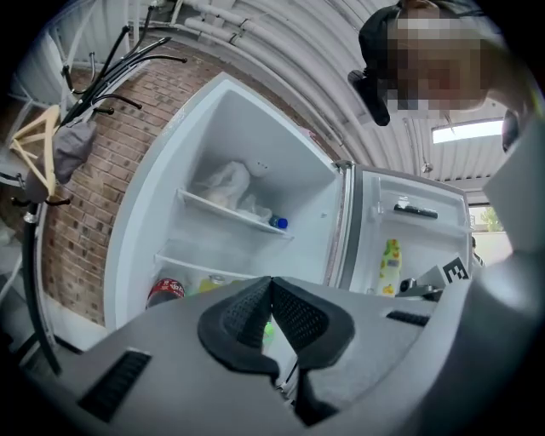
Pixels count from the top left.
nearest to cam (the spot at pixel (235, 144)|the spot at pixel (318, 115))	spot at pixel (235, 144)
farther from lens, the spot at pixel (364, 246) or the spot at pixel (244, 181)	spot at pixel (244, 181)
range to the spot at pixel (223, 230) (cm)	60.5
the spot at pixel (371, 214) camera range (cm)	29.0
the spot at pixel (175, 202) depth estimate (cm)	31.4
